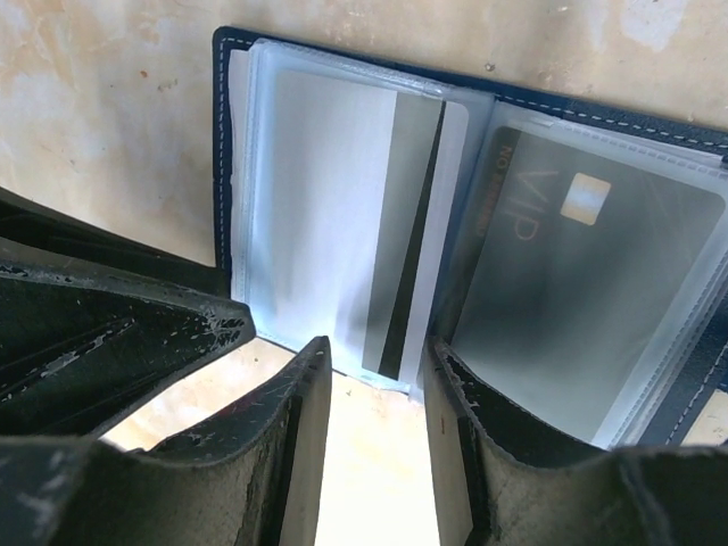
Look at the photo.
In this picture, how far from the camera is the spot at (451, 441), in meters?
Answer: The spot at (451, 441) sits about 0.086 m away.
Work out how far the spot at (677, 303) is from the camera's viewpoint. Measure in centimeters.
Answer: Depth: 11.5 cm.
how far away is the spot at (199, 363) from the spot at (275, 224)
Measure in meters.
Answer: roughly 0.048 m
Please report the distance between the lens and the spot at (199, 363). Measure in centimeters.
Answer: Somewhere near 14.9 cm.
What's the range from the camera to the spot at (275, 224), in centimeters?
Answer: Maybe 15.4 cm.
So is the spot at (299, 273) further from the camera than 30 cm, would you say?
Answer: No.
